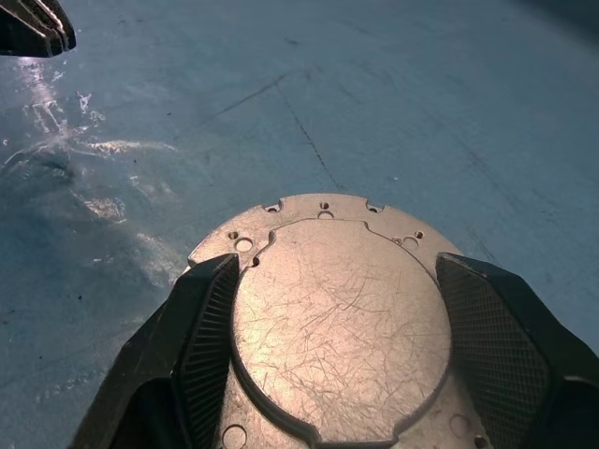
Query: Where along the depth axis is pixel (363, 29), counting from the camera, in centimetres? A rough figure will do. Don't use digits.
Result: twenty-seven centimetres
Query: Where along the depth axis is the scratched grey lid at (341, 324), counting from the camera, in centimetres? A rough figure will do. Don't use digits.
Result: nine centimetres
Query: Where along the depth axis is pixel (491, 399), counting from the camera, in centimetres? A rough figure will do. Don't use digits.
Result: eight centimetres
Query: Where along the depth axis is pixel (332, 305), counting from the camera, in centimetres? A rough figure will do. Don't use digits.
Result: nine centimetres
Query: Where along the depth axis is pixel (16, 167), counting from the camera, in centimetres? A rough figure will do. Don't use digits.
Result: sixteen centimetres
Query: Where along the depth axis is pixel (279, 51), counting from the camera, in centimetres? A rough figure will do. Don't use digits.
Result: twenty-four centimetres
